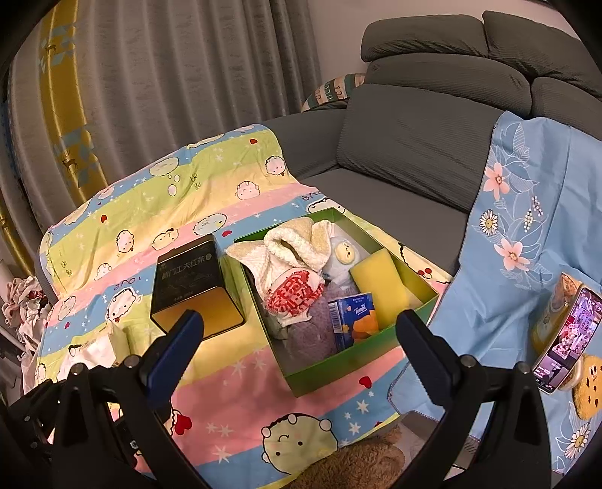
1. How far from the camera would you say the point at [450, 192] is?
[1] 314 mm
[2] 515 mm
2
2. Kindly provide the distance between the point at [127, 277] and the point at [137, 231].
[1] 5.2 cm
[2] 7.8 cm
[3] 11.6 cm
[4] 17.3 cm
4
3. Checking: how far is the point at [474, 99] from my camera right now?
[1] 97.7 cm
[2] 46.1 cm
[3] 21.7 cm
2
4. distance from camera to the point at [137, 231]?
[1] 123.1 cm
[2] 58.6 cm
2
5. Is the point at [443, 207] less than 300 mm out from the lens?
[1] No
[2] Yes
1
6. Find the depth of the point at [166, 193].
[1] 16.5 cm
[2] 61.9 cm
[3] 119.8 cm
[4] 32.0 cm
2
